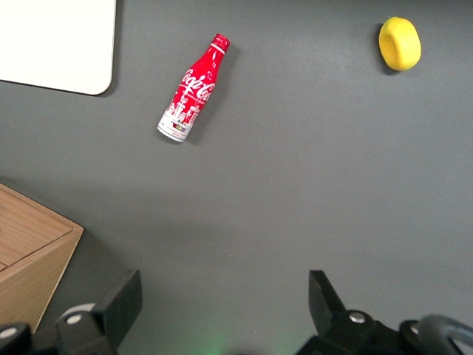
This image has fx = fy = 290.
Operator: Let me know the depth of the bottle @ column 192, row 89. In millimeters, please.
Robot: About 456 mm.
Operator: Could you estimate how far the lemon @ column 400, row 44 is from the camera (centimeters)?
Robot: About 44.0 cm.
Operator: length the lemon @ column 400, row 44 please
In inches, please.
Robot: About 3.4 in.
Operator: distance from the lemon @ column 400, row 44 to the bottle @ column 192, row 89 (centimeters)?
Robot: About 33.3 cm.
